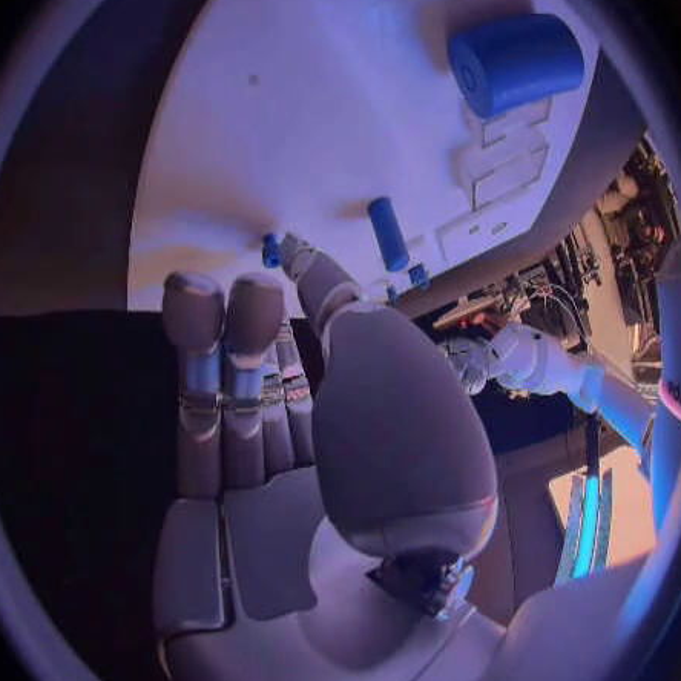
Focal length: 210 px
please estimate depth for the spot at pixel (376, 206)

121 mm.

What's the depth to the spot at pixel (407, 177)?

119 mm.

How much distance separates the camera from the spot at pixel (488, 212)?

172 mm.

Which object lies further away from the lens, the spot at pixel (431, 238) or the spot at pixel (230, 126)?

The spot at pixel (431, 238).

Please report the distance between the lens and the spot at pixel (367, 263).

218 mm.

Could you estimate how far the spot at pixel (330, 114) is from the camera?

71 mm.

